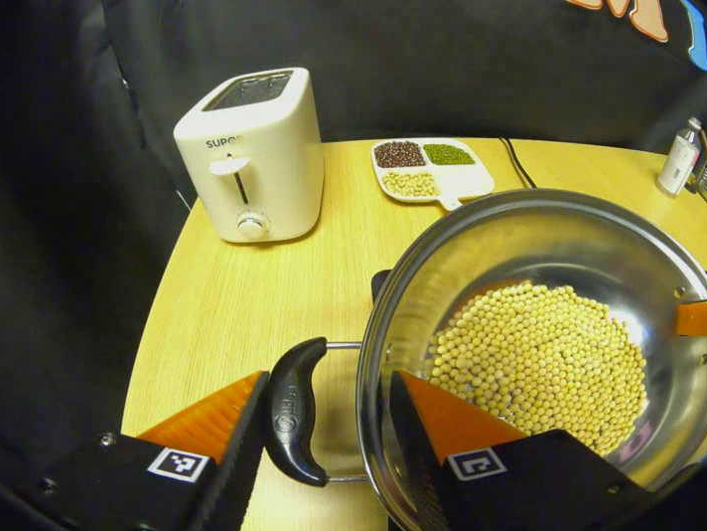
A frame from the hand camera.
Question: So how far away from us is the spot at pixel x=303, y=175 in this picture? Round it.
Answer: 29 cm

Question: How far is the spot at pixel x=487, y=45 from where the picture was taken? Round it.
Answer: 33 cm

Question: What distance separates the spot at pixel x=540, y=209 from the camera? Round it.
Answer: 19 cm

